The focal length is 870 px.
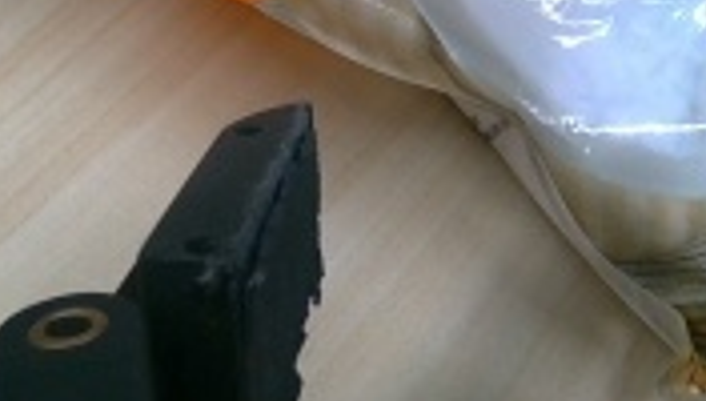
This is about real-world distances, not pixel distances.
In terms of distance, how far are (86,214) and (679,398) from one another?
0.11 meters

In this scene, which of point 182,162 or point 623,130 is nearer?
point 623,130

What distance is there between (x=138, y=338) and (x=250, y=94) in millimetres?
108

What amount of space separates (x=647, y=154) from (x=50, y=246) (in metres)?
0.10

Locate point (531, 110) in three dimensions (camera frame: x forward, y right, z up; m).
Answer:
(0.135, 0.028, 0.014)

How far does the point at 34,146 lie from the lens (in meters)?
0.17

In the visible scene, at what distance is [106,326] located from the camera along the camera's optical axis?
70mm

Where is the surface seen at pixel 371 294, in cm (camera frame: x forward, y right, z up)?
(15.4, 0.4, -1.6)

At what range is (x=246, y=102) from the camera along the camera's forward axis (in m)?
0.17

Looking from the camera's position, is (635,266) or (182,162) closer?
(635,266)

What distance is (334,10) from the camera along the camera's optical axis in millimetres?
142

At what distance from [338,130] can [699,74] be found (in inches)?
2.66

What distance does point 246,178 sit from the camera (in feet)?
0.28

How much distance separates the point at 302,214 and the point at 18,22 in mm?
110

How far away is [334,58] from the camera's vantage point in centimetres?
17.5

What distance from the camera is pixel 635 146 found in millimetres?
132

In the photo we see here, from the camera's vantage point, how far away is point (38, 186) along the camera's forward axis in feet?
0.54

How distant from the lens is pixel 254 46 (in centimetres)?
17.7

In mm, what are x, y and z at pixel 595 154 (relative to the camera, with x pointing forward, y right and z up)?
(132, 38, 7)

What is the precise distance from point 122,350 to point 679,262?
0.09 m
